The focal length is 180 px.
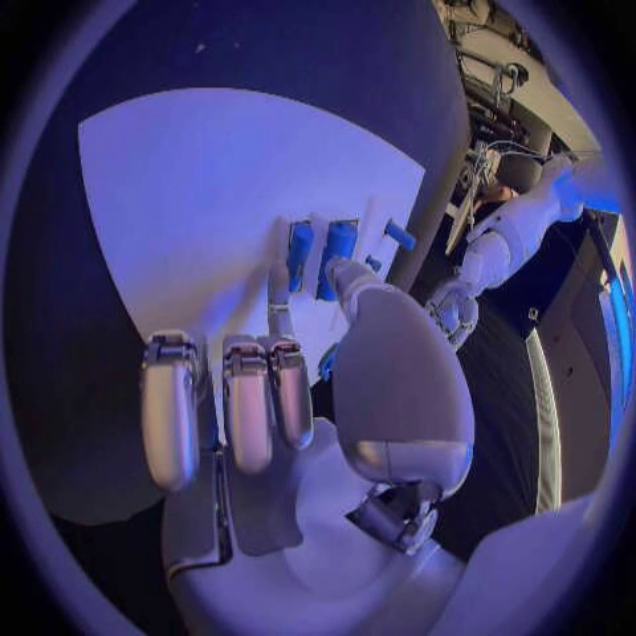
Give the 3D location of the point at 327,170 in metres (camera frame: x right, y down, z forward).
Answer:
(0.011, -0.097, 0.129)

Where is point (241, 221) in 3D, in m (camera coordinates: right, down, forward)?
(-0.048, -0.050, 0.105)

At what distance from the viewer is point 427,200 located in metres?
0.321

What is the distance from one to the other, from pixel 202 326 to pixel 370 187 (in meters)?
0.200

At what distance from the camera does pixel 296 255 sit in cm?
13.4

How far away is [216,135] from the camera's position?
0.067 meters

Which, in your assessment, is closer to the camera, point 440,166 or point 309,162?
point 309,162

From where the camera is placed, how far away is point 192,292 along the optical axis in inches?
4.09

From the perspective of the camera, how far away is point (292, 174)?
111 mm

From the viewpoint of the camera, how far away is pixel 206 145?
0.066 meters

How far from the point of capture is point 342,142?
122mm

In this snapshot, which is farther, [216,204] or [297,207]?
[297,207]

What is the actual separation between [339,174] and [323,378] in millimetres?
324

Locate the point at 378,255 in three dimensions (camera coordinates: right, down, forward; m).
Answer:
(0.103, -0.080, 0.273)

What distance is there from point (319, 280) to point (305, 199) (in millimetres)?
63

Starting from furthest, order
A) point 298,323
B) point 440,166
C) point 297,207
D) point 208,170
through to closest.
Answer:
1. point 440,166
2. point 298,323
3. point 297,207
4. point 208,170

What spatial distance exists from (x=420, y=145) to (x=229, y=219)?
0.937ft

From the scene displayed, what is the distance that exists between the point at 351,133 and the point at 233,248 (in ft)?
0.412

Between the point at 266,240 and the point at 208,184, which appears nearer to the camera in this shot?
the point at 208,184

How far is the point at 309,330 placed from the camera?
0.822ft

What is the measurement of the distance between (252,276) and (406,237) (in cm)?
19.7

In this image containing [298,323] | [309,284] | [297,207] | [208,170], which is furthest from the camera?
[298,323]

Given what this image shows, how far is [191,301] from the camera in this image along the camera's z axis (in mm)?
106
